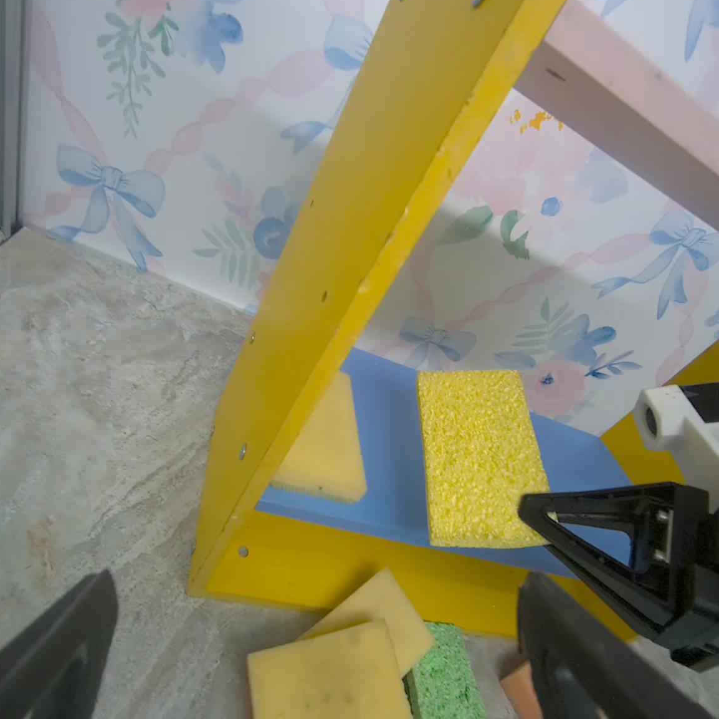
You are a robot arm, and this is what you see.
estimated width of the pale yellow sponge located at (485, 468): 7.6 centimeters
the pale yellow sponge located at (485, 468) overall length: 11.7 centimeters
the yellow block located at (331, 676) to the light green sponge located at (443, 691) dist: 12.5 centimeters
